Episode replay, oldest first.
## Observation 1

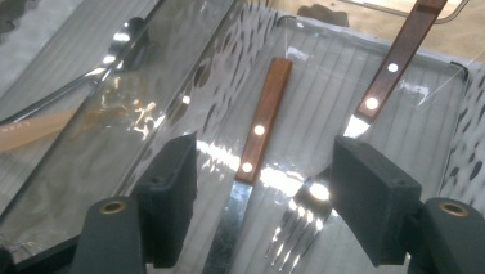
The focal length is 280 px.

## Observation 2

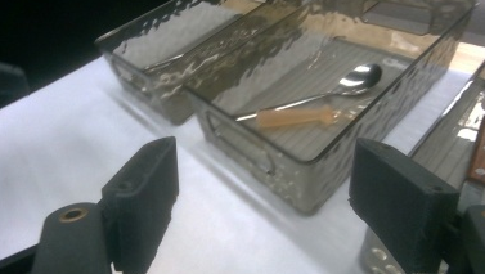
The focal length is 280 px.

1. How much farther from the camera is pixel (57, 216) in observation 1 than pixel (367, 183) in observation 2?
6.2 cm
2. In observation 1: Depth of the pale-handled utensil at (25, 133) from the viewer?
around 20.7 cm
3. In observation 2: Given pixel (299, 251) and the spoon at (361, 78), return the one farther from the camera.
the spoon at (361, 78)
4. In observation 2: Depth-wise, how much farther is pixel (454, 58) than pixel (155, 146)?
around 24.7 cm
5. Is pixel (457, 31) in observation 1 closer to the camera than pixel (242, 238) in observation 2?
yes
